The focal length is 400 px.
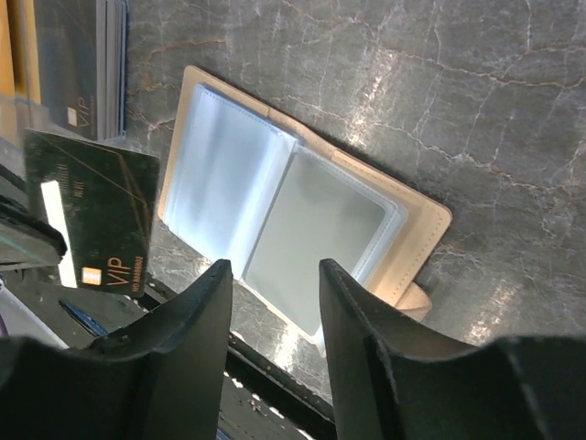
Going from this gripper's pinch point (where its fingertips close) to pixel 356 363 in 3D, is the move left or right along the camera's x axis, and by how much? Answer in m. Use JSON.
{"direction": "right", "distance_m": 0.019}

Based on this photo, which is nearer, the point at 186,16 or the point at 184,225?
the point at 186,16

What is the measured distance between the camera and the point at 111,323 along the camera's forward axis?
1.122 ft

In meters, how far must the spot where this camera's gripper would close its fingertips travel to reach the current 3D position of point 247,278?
0.085

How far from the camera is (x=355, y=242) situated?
0.608 ft

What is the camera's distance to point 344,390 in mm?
92

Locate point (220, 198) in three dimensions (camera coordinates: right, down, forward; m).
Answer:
(-0.042, -0.012, 0.226)

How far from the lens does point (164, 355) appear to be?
6.1cm

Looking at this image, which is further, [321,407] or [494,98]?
[321,407]

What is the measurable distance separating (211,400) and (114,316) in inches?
10.87

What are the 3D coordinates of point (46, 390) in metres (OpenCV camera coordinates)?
(-0.023, 0.016, 0.035)

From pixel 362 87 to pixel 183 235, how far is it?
0.480 ft

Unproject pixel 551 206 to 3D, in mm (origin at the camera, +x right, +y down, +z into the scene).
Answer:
(98, -5, 152)

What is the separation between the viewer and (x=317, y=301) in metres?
0.210

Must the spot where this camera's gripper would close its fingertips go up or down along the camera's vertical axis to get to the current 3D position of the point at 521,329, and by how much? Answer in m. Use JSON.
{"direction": "down", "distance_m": 0.029}

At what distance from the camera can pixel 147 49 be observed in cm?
23.5

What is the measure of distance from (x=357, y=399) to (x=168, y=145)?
0.210 metres

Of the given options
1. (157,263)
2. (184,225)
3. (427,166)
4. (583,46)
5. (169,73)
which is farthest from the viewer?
(157,263)

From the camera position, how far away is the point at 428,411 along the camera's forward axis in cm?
5.0

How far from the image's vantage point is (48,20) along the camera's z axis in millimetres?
242

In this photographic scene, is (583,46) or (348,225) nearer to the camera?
(583,46)

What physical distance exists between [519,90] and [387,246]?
0.079 m

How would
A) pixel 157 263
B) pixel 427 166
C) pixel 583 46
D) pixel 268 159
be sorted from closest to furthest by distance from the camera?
pixel 583 46 < pixel 427 166 < pixel 268 159 < pixel 157 263

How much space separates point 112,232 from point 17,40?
0.208m

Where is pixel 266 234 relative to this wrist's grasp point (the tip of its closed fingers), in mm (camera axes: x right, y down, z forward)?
(-8, -10, 63)

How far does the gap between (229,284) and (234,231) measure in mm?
101

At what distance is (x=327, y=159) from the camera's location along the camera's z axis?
18.6 centimetres
